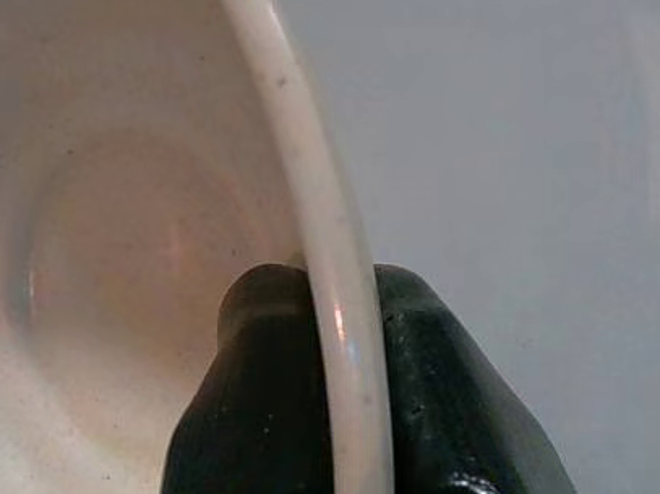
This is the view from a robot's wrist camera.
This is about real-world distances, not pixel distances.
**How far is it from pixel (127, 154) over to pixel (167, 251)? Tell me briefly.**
About 19 millimeters.

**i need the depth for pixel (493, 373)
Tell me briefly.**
Somewhere near 69 millimeters.

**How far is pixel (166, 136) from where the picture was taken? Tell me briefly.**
Roughly 113 millimeters from the viewpoint.

